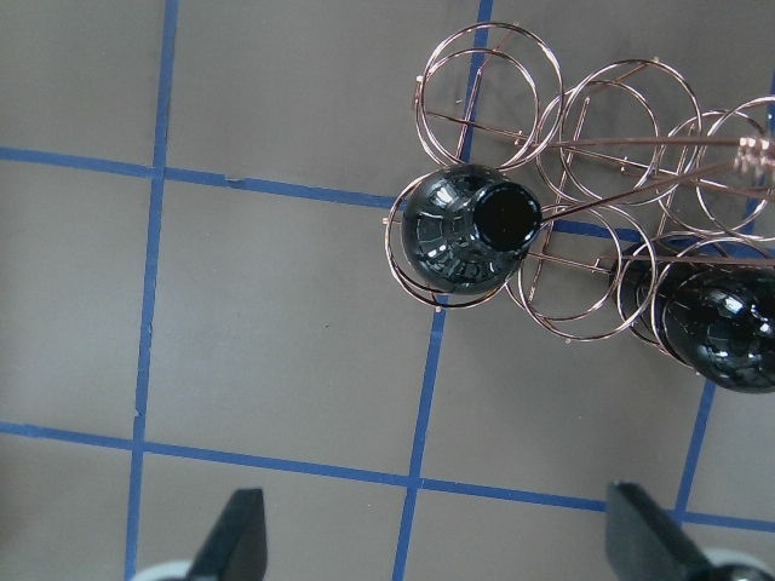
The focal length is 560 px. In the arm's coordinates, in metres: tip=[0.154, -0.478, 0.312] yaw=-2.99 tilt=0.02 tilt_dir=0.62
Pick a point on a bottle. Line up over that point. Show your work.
Bottle: pixel (472, 223)
Where the gripper would land: (413, 321)
Error right in the image ≈ 0.019 m
Error up in the image ≈ 0.078 m
Image right, in the arm's axes = (cos(yaw), sin(yaw)) = (cos(-2.99), sin(-2.99)) = (-0.989, -0.151)
Image up, in the arm's axes = (-sin(yaw), cos(yaw)) = (0.151, -0.989)
Move = error right · image right + error up · image up = 0.019 · (-0.989, -0.151) + 0.078 · (0.151, -0.989) = (-0.007, -0.080) m
Goal = tip + move = (0.154, -0.478) + (-0.007, -0.080) = (0.147, -0.558) m
Distance to move = √((-0.007)² + (-0.080)²) = 0.080 m
Already lined up (within 0.02 m)? 0.080 ≥ 0.02, so no
